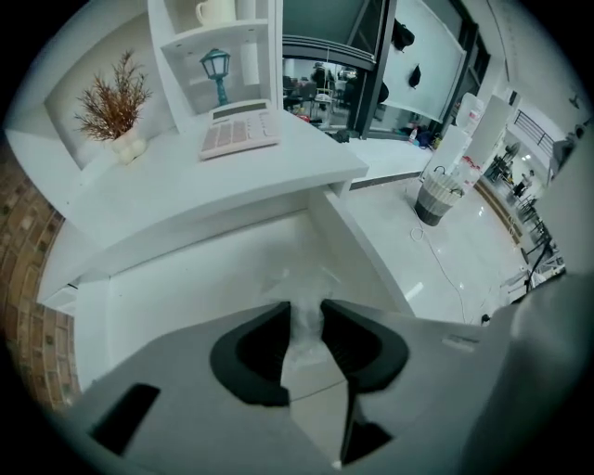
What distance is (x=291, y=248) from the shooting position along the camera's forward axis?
23.9cm

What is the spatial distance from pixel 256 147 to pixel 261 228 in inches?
5.54

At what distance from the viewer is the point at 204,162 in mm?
153

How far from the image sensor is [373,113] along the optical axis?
36.55 inches

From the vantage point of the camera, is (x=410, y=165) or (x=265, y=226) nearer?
(x=265, y=226)

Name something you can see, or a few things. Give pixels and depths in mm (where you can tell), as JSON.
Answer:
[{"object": "white tabletop", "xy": [167, 200]}, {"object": "basket", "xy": [432, 197]}, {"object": "dried plant", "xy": [113, 97]}, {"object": "open drawer", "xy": [176, 298], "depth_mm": 183}]

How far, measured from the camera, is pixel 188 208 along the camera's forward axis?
4.54 inches

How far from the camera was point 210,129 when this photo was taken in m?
0.172

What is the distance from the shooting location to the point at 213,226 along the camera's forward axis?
0.729ft

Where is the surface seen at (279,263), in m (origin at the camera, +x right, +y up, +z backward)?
(-0.033, -0.046, -0.223)

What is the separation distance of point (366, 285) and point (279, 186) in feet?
0.511

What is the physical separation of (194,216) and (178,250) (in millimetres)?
177

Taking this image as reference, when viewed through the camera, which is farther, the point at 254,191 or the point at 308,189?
the point at 308,189

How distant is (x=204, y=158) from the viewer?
5.99 inches

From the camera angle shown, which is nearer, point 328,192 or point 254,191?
point 254,191

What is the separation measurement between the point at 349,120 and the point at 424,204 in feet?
3.563

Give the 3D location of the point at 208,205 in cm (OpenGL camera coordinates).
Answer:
(-8.9, 2.9, -12.0)

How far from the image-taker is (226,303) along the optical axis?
0.188 meters
